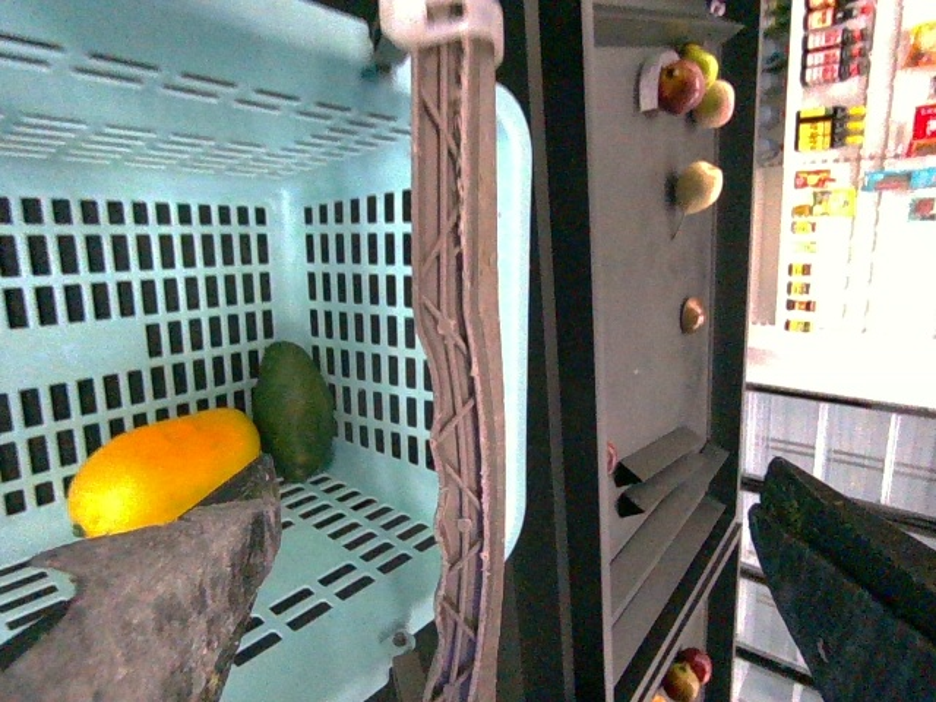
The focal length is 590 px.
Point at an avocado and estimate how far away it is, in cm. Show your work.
Pixel: (294, 405)
Edges: (272, 344), (313, 474)
Size in the image = sqrt((313 - 272)^2 + (474 - 344)^2) = 136 px
True size: about 9.6 cm
Depth = focal length * true size / size in the image = 590 * 9.6 / 136 = 41.6 cm
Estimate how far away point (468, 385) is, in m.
0.13
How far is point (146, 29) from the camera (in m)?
0.18
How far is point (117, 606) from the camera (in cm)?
6.7
